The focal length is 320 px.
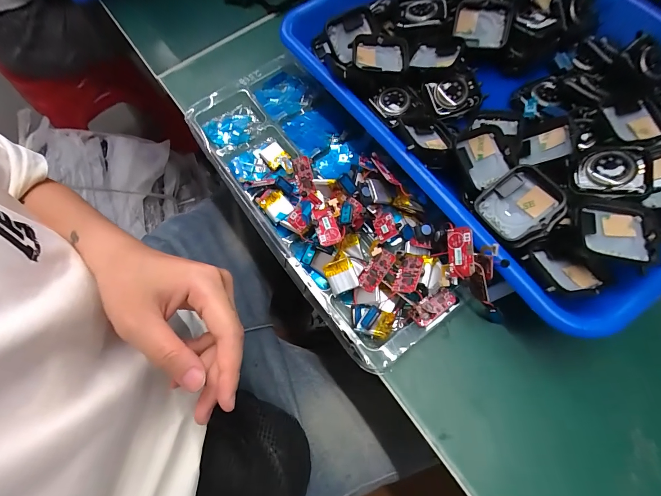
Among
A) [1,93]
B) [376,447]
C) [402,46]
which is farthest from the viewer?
[1,93]

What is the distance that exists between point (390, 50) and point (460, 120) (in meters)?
0.069

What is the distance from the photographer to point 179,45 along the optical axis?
39.0 cm

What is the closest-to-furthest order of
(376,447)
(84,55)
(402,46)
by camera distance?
1. (402,46)
2. (376,447)
3. (84,55)

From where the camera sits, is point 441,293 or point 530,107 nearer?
point 441,293

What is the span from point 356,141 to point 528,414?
20.7 centimetres

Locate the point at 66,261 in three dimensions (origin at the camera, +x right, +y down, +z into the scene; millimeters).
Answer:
(-175, 9, 212)

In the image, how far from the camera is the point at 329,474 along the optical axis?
1.118 ft

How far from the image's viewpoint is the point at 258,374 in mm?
369

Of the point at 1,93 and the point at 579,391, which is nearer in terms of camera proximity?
the point at 579,391

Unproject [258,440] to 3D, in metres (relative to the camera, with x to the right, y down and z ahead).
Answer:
(-0.063, 0.168, 0.280)

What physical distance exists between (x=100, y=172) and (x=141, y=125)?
529 mm

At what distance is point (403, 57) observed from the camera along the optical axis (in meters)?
0.228

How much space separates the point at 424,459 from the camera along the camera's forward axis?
0.364 m

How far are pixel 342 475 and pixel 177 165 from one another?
2.817ft

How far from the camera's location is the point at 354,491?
0.355 m

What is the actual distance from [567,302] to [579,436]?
0.078 m

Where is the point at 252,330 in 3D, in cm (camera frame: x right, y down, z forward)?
(-9.7, 10.2, 39.7)

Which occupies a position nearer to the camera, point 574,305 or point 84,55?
point 574,305

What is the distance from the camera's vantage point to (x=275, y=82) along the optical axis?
0.286m

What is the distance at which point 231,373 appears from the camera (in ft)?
0.605

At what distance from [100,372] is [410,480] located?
54.1cm

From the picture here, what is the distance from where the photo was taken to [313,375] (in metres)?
0.394
